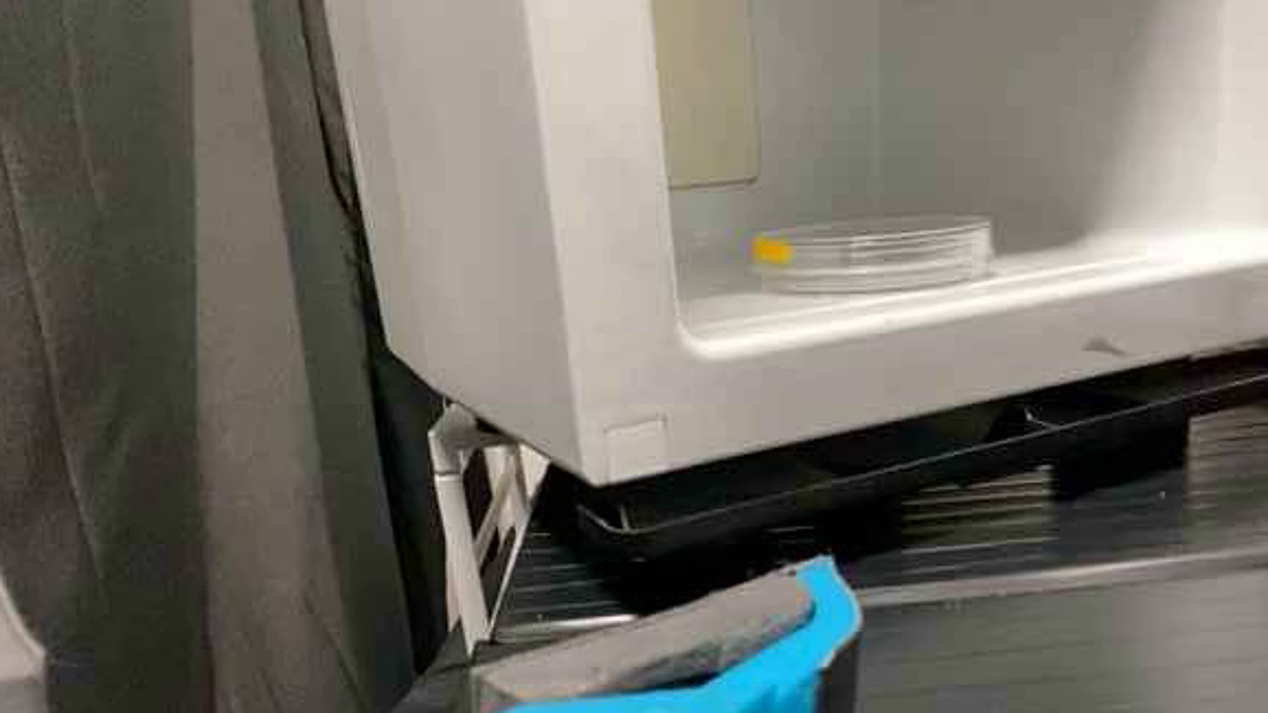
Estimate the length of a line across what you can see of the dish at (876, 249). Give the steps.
True span: about 9.3 cm
Edge pixels: (751, 265), (991, 247)
Span in pixels = sqrt((991 - 751)^2 + (265 - 247)^2) = 241 px
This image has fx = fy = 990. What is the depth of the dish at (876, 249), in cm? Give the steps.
Depth = focal length * true span / span in pixels = 990 * 9.3 / 241 = 38.2 cm
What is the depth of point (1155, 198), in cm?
44.7
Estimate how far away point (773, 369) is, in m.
0.296
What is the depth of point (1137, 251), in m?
0.435
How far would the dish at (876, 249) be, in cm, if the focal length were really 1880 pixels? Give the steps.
Depth = focal length * true span / span in pixels = 1880 * 9.3 / 241 = 72.5 cm
